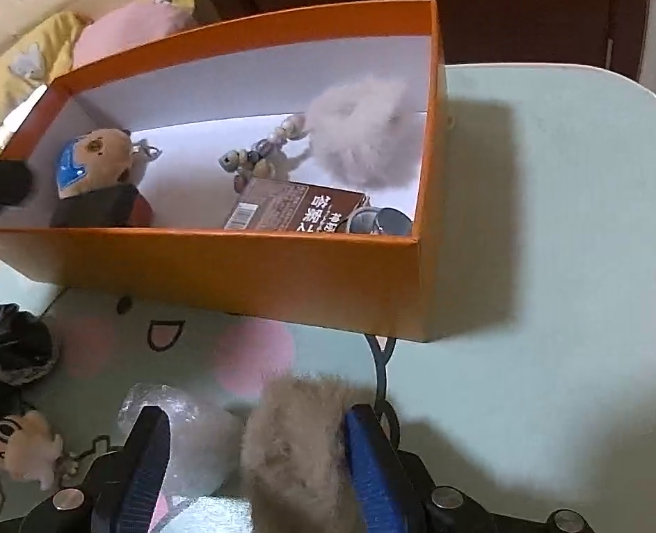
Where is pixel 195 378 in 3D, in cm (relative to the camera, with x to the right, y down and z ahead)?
(-5.6, 4.7, 17.1)

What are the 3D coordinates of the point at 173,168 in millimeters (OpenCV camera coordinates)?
(-91, -61, 243)

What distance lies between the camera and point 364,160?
191 millimetres

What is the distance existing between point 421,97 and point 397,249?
142 mm

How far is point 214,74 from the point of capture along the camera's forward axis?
21.6cm

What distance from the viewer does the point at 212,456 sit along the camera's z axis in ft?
0.438

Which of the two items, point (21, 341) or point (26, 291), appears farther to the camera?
point (26, 291)

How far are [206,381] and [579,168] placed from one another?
201mm

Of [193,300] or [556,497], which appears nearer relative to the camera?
[556,497]

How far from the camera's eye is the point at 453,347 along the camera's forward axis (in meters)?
0.153

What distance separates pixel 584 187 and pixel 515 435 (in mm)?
118

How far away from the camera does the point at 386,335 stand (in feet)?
0.521

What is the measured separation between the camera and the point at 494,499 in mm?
121

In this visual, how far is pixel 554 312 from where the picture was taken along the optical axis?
15.0 centimetres

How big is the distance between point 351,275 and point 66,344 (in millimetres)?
172

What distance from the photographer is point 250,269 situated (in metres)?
0.133

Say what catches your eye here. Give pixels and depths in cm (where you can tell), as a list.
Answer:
- small bear keychain (27,446): 13.7 cm
- beige fur scrunchie (302,467): 10.8 cm
- clear crinkly ball (194,432)
- pale green table (570,251): 16.1 cm

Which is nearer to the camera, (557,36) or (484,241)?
(484,241)
